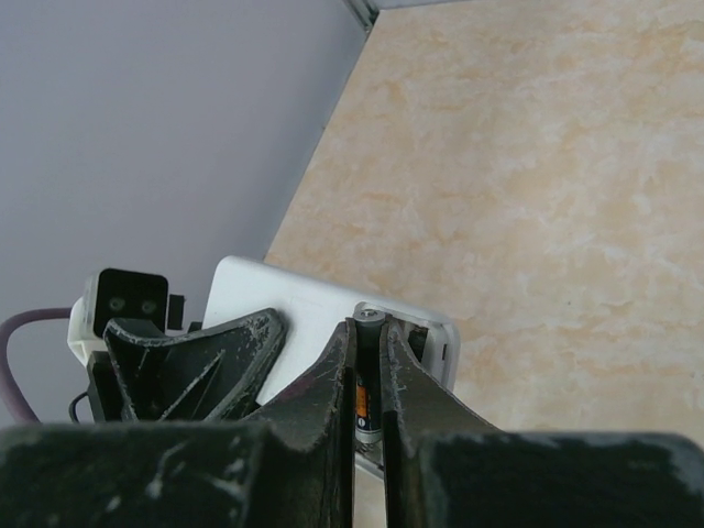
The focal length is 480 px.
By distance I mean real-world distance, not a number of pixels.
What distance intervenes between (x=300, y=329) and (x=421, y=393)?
3.59 inches

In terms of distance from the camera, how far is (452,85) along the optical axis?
63.1 centimetres

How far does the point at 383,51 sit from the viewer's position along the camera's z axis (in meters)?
0.73

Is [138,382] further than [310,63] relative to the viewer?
No

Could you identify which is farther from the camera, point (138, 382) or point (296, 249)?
point (296, 249)

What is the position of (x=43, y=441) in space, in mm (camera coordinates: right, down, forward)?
(-22, 13, 35)

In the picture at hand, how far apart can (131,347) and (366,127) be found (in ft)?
1.74

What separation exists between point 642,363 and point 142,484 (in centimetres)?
45.3

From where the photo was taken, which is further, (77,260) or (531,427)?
(77,260)

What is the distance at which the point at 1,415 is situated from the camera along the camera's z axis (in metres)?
0.53

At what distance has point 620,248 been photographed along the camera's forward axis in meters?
0.44

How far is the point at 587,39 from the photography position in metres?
0.55

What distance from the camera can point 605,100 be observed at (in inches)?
19.82

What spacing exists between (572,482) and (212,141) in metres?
0.68

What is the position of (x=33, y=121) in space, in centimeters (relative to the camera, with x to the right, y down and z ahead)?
(-32.0, -14.4, 49.8)

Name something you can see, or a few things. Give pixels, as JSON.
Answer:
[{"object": "battery", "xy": [366, 402]}]

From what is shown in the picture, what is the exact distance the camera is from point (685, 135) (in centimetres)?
44.4

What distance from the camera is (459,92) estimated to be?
24.37 inches
